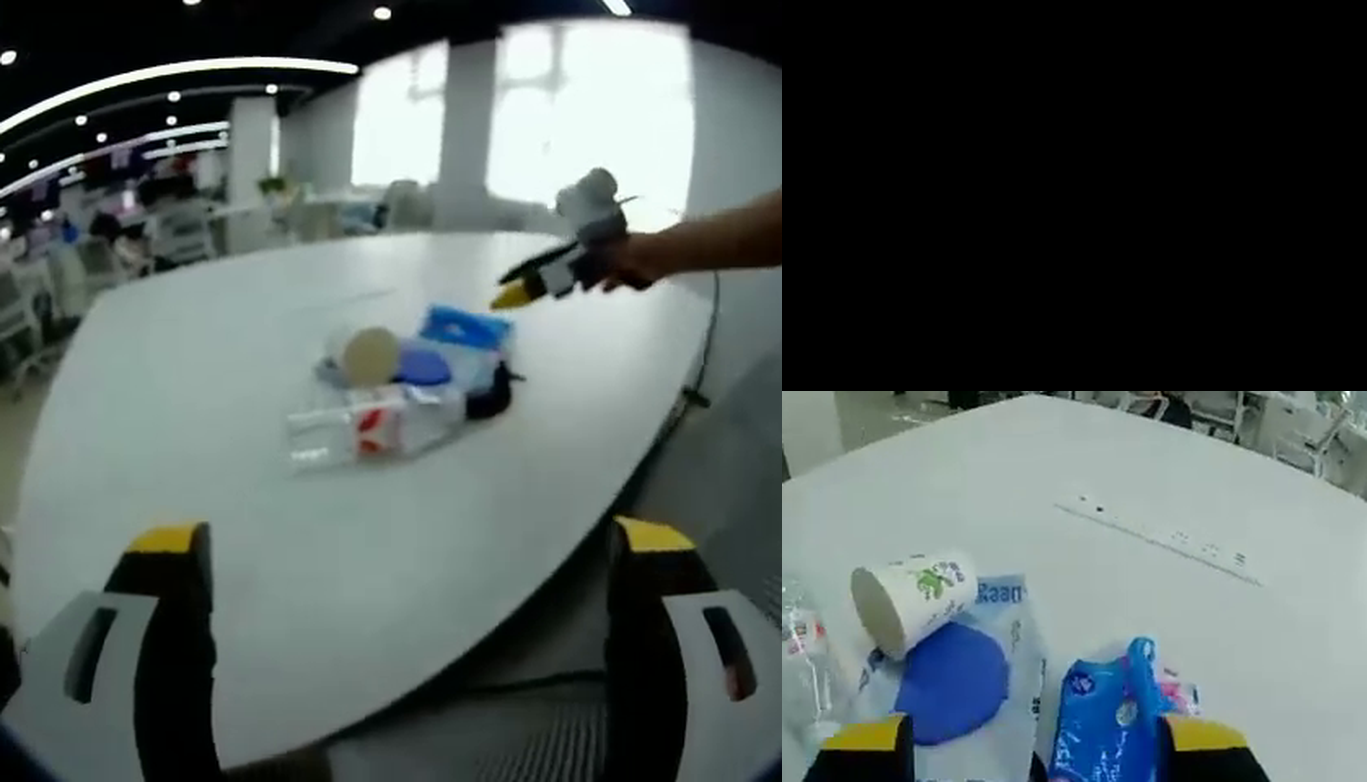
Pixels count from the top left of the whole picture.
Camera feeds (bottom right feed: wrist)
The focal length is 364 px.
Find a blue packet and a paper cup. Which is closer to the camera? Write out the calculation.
Blue packet: pixel (1109, 736), depth ≈ 20.6 cm
Paper cup: pixel (913, 598), depth ≈ 23.3 cm
Depths: 20.6 < 23.3
Closer: blue packet
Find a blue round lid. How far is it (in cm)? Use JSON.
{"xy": [963, 706], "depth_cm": 21.7}
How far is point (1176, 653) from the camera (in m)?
0.289
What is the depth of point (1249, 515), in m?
0.497
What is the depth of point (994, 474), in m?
0.558
